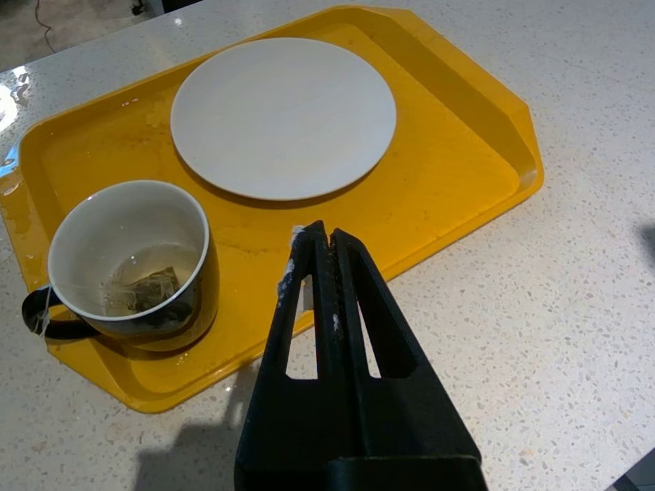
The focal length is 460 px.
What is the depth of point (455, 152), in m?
0.414
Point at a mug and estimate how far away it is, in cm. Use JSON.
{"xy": [143, 215], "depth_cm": 29.3}
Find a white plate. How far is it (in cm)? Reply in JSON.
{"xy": [283, 113], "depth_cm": 42.8}
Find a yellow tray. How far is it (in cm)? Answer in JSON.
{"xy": [458, 171], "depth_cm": 40.4}
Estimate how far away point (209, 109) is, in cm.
42.4
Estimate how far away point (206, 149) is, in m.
0.400
